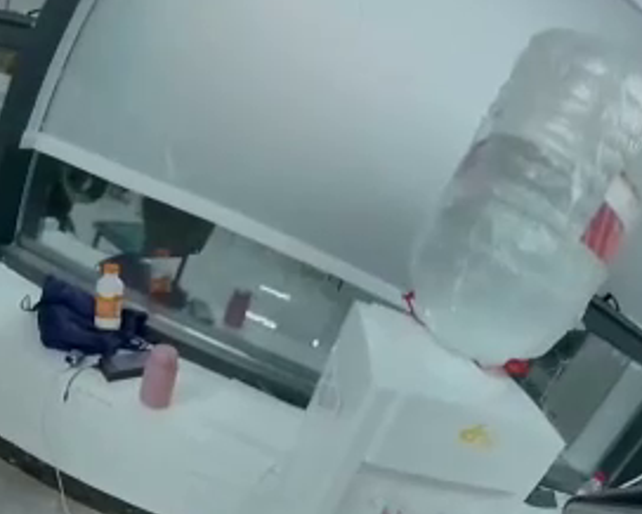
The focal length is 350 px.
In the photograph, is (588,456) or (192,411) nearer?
(192,411)

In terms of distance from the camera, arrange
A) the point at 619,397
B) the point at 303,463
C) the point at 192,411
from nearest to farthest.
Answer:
the point at 303,463
the point at 192,411
the point at 619,397

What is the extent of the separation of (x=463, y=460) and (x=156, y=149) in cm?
109.0

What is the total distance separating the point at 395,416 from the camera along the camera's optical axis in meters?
0.338

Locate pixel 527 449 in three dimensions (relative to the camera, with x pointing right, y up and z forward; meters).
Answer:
(0.247, -0.237, 0.345)

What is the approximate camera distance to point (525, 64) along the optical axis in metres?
0.399

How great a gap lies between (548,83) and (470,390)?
38.2 centimetres

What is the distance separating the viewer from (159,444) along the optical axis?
767mm

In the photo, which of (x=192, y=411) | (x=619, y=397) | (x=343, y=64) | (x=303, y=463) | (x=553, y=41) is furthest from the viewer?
(x=619, y=397)

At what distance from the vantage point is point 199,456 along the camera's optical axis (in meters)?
0.761

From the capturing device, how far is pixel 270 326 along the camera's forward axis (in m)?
1.182

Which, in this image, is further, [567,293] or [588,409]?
[588,409]

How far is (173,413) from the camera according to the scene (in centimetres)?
81.8

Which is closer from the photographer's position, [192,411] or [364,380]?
[364,380]

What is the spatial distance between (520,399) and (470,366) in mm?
86

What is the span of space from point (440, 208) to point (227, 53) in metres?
0.841

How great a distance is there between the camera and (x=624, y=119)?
31.4 cm

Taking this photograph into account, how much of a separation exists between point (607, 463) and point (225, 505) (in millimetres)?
1550

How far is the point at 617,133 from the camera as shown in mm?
316

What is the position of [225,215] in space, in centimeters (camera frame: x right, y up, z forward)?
(-26.3, 11.6, 104.8)

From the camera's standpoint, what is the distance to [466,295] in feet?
1.266

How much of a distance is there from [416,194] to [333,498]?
0.804 metres

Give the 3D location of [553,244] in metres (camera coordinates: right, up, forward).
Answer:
(0.250, 0.026, 0.341)
